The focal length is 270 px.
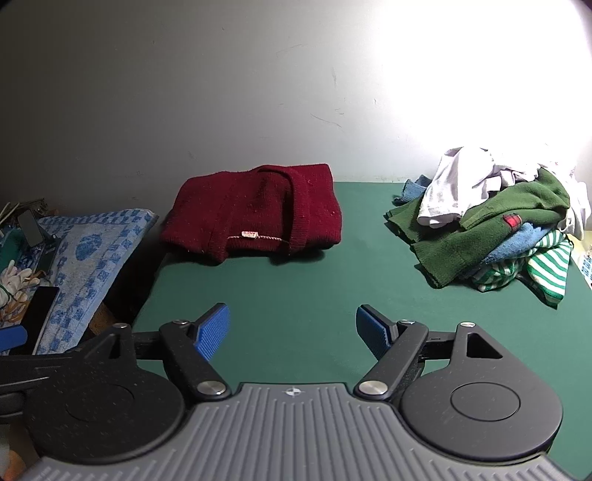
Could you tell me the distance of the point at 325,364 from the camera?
0.280m

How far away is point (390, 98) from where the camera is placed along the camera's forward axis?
45.4 cm

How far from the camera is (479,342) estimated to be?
2.87 inches

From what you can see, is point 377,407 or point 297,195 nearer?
point 377,407

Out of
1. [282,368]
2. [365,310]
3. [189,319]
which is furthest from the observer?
[189,319]

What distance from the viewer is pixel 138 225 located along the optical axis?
52.1 centimetres

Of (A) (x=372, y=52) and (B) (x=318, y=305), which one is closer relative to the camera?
(B) (x=318, y=305)

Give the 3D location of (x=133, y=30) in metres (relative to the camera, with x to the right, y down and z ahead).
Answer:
(-0.314, -0.414, 0.355)

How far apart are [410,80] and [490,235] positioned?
32.1cm

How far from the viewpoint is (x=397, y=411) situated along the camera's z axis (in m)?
0.048

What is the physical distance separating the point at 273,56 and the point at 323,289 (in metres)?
0.405

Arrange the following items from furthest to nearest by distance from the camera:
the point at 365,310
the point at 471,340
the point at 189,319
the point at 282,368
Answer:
the point at 189,319, the point at 282,368, the point at 365,310, the point at 471,340

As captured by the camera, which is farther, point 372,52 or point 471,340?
point 372,52

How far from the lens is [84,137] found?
49.8 centimetres

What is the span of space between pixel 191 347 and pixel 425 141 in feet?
1.892

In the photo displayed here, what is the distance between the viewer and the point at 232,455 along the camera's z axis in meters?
0.037

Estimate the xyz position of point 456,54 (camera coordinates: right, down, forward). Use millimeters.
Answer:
(315, -359, 374)

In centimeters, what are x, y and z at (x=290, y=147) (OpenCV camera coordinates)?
(-0.6, -18.6, 53.3)

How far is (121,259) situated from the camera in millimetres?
457

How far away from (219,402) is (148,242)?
72.8cm

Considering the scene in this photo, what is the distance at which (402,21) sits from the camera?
35.0cm

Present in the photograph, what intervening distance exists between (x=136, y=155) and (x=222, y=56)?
0.299 metres

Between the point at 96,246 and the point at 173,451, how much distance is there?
57.7 cm
